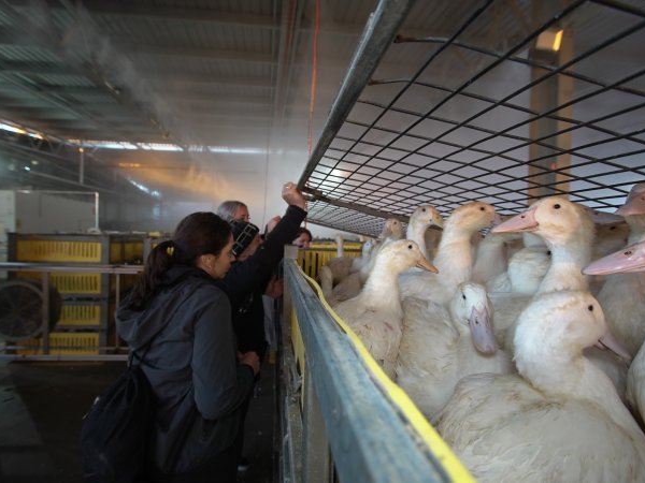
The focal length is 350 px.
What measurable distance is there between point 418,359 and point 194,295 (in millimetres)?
905

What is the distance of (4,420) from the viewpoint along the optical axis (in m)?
2.72

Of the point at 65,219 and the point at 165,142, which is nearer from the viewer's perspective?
the point at 65,219

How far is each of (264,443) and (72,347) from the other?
8.32 ft

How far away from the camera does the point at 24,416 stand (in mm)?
2767

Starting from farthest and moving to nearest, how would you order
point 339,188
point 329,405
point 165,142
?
1. point 165,142
2. point 339,188
3. point 329,405

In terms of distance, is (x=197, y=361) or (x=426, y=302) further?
(x=426, y=302)

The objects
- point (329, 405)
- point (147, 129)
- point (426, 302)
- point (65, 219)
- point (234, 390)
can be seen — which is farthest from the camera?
point (147, 129)

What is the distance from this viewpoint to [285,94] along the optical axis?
6475 millimetres

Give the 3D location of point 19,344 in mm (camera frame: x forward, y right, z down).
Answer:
(3923, -3580, 1215)

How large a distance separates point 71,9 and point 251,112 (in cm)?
477

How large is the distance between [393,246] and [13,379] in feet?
13.8

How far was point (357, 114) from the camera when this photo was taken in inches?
146

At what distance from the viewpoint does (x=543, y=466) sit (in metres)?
0.78

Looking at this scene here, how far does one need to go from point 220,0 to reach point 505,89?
3685 millimetres

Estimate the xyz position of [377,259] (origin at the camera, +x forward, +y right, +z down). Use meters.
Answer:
(1.75, 0.27, 0.09)

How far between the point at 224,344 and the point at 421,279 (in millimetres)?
1283

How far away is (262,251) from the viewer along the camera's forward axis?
5.59ft

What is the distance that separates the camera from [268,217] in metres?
11.9

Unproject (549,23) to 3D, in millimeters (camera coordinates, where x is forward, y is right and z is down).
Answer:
(591, 375, -362)

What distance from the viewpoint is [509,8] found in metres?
3.85

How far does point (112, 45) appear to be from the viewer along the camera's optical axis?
4.82 m

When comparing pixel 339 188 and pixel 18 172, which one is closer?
pixel 339 188
